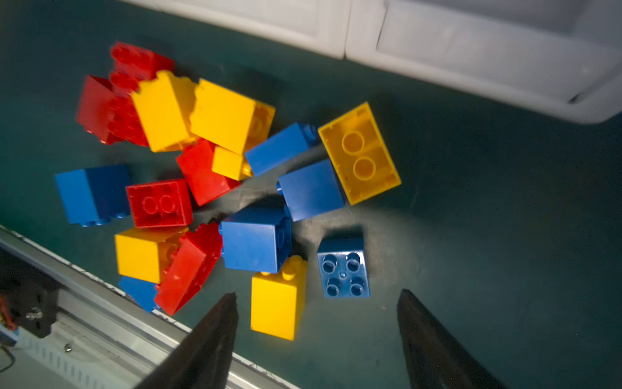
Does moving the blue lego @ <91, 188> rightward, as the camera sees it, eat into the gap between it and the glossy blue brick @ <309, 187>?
yes
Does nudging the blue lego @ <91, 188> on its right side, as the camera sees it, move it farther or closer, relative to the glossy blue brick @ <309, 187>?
farther
